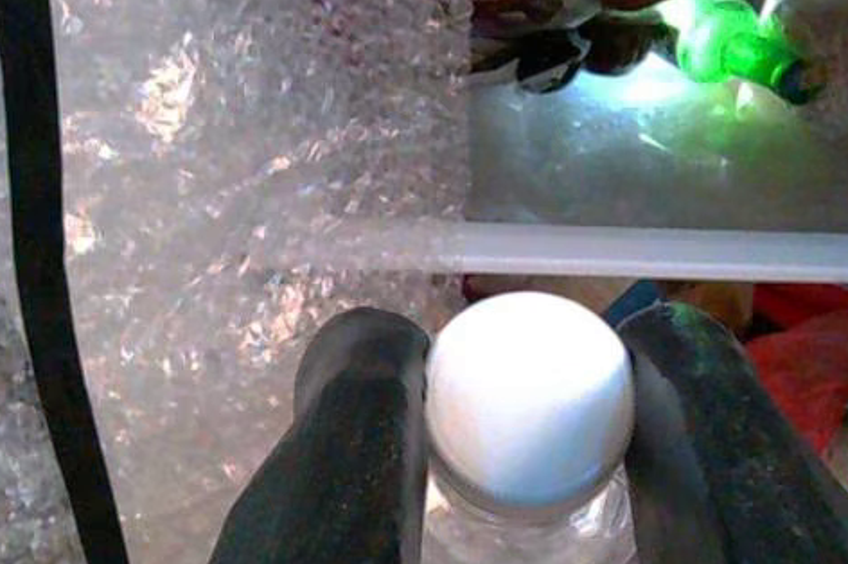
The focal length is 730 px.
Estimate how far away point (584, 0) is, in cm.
51.4
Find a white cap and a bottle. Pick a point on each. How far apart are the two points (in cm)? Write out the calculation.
White cap: pixel (530, 376), depth ≈ 8.5 cm
Bottle: pixel (714, 33), depth ≈ 56.5 cm
Gap in the image plane ≈ 28.6 cm
Depth gap = 56.5 - 8.5 = 48.0 cm
Distance = √(gap in the image plane² + depth gap²) = √(28.6² + 48.0²) = 55.9 cm
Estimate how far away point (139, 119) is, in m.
0.17
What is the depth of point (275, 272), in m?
0.22
